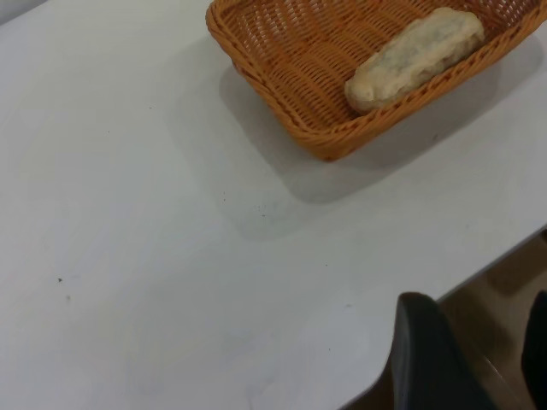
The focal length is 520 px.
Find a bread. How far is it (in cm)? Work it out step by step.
Pixel: (414, 57)
Opposite edges: (347, 99), (475, 16)
Apparent size = sqrt((475 - 347)^2 + (99 - 16)^2) = 153 px
True size: about 14.4 cm
Distance from the camera = focal length * true size / apparent size = 520 * 14.4 / 153 = 48.9 cm
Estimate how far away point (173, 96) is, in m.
0.57
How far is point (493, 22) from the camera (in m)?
0.53
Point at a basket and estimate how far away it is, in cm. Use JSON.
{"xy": [264, 84], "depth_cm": 43.4}
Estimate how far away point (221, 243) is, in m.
0.47
